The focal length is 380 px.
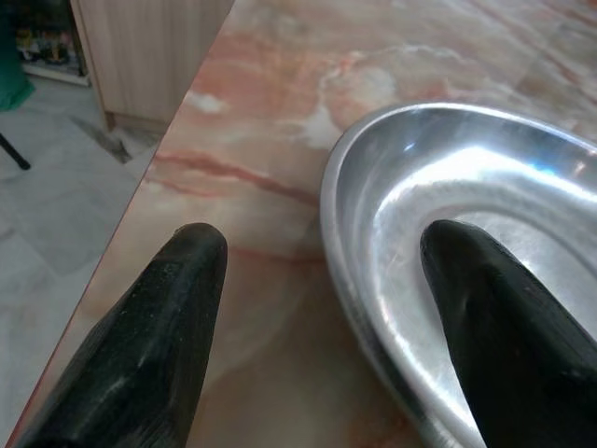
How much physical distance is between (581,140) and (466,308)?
0.167 m

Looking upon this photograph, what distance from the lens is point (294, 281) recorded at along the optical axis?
13.8 centimetres

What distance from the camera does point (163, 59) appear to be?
3.326ft

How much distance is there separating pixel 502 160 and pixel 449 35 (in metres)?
0.206

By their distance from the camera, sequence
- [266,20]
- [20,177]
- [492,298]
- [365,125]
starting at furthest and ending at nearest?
1. [20,177]
2. [266,20]
3. [365,125]
4. [492,298]

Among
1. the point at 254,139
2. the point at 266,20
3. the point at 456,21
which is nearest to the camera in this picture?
the point at 254,139

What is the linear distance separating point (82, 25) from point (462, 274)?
3.846ft

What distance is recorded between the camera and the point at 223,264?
0.099 metres

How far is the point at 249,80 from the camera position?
22.0cm

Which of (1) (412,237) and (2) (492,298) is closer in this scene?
(2) (492,298)

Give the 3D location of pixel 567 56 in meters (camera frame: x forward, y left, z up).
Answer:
(0.377, -0.264, 0.167)

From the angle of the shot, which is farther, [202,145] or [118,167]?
[118,167]

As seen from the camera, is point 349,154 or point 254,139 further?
point 254,139

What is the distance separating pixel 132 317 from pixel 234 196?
0.103 metres

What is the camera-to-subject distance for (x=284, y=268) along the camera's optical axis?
14.1cm

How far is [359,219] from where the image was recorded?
0.152 m

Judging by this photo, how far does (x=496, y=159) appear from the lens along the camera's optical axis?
0.629 ft

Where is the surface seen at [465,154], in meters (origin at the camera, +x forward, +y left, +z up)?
(0.189, -0.081, 0.035)

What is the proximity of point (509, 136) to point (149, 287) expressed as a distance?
187mm

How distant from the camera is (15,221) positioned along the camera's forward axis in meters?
0.957

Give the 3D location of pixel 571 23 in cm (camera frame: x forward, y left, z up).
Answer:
(45.9, -32.5, 24.2)

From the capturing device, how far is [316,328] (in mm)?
128
